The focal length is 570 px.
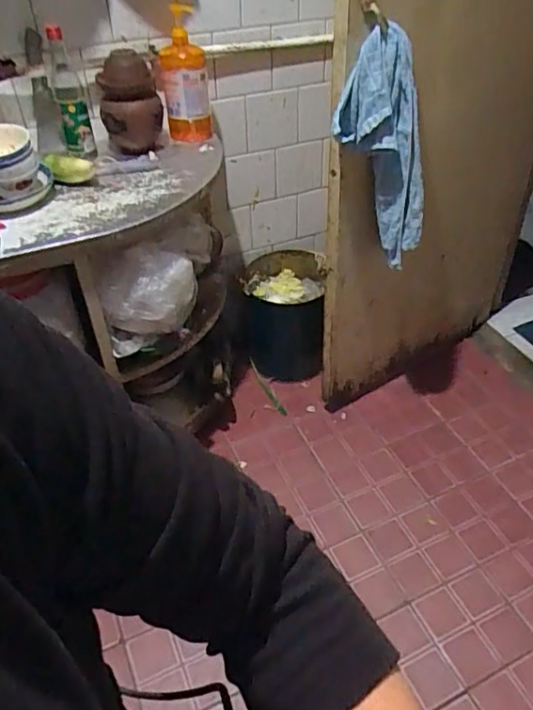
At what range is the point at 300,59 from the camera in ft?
4.85

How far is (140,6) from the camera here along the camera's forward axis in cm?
126.7

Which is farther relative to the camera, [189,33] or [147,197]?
[189,33]

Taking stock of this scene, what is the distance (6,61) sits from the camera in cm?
121.6

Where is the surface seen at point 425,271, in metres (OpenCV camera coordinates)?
(0.460, -0.242, 1.645)

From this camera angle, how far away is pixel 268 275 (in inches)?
70.72

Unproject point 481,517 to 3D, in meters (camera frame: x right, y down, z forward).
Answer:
(0.537, 0.405, 1.416)

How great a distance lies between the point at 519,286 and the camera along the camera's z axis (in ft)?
6.47

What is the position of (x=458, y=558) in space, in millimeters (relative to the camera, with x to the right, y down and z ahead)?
(452, 479, 1342)

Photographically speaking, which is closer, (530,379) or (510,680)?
(510,680)

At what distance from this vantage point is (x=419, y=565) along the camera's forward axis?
1.34 meters

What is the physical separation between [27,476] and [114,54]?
127.3 centimetres

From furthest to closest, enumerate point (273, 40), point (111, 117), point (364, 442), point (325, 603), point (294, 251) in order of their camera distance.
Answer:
point (294, 251)
point (364, 442)
point (273, 40)
point (111, 117)
point (325, 603)

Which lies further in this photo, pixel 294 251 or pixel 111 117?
pixel 294 251

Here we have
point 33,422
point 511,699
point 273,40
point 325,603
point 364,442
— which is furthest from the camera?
point 364,442

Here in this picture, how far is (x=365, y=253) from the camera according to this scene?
1.40 metres

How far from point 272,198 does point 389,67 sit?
2.082 feet

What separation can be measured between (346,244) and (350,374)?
449 mm

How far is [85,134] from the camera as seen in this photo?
49.85 inches

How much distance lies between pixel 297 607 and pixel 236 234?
1.52 meters

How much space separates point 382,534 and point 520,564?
32.1 centimetres

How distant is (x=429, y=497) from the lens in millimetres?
1468

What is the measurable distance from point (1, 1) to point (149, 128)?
36.6 cm
